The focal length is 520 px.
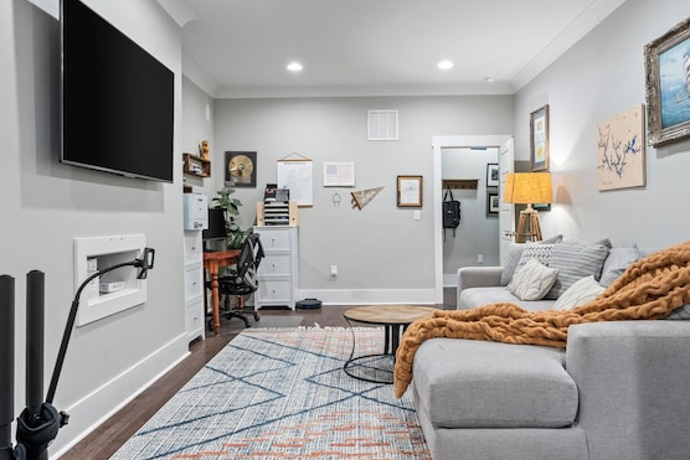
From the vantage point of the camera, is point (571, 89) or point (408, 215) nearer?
point (571, 89)

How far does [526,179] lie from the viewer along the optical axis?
465 centimetres

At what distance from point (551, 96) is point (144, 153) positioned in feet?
12.2

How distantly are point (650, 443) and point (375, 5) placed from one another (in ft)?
10.6

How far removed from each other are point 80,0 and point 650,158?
329 centimetres

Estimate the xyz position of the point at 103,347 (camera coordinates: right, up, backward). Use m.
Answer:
(-1.23, -0.60, -2.71)

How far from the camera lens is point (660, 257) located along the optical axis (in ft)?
6.94

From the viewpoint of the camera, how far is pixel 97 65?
251cm

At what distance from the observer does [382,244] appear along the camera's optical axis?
6.30 metres

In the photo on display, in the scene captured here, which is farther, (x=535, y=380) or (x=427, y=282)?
(x=427, y=282)

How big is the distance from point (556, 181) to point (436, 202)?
5.65ft

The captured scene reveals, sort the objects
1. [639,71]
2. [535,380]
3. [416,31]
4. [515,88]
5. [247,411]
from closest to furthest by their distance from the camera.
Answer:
[535,380] → [247,411] → [639,71] → [416,31] → [515,88]

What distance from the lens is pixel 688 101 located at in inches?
108

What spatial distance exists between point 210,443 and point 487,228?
6.41 m

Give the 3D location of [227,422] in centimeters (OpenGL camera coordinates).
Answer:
(-57, -94, -258)

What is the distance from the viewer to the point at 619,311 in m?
1.99

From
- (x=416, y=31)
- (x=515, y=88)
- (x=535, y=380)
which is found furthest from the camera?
(x=515, y=88)

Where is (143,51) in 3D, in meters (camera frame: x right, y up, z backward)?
(-1.17, 1.04, -3.02)

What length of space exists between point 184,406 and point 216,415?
0.27 metres

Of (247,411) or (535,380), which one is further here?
(247,411)

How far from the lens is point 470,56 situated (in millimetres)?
5019

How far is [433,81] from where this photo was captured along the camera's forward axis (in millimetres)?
5950

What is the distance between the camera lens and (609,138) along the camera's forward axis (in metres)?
3.68
